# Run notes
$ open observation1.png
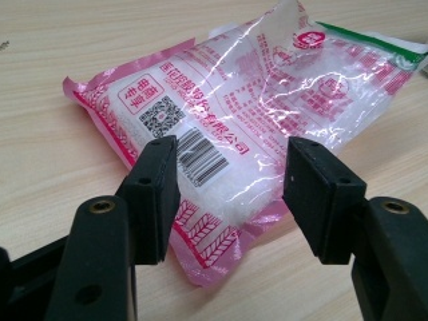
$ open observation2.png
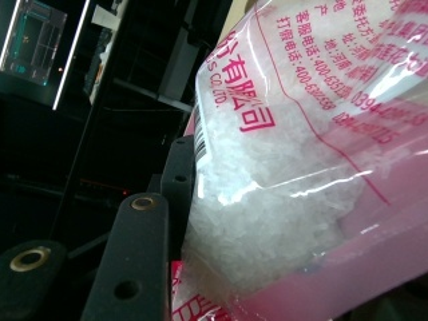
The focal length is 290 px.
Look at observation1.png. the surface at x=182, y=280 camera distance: 141 millimeters
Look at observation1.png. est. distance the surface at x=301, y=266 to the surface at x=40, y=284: 127 millimeters
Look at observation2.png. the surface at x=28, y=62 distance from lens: 1452 millimeters
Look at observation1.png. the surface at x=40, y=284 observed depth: 63 millimeters
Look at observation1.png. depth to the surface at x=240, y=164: 158 millimeters
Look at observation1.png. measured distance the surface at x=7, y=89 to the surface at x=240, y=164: 177 millimeters
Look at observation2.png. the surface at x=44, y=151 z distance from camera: 1729 millimeters
